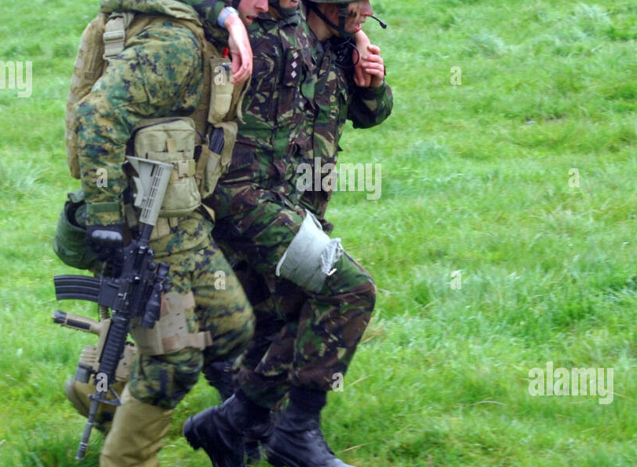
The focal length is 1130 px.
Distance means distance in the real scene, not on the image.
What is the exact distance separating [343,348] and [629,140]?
232 inches

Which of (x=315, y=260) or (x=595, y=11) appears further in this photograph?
(x=595, y=11)

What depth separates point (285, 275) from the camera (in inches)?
182

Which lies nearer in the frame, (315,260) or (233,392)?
(315,260)

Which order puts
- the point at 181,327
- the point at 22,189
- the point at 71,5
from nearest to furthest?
the point at 181,327
the point at 22,189
the point at 71,5

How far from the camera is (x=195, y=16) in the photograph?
4333 mm

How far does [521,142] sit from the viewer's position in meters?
10.3

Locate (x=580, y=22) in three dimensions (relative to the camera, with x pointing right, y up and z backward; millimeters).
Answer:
(3127, 2517, -13329)

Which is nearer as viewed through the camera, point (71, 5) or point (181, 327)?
point (181, 327)

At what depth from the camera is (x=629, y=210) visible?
8029 mm

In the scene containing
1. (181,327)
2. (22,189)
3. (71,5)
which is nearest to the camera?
(181,327)

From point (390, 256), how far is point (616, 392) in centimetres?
244

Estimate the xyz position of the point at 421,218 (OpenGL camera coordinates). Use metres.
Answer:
(0.76, 0.11, -8.30)

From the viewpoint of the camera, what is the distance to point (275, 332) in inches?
208

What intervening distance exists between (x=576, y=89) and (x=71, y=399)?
24.8ft

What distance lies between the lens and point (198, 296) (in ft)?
14.8

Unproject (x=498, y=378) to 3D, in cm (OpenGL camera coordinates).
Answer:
(90, -73, -563)

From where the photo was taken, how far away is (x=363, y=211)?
8.67m

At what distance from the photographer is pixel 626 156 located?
949 cm

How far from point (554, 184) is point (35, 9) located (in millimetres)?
12170

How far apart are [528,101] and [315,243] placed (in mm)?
7040

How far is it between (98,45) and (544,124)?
694 cm

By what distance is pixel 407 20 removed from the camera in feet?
48.5
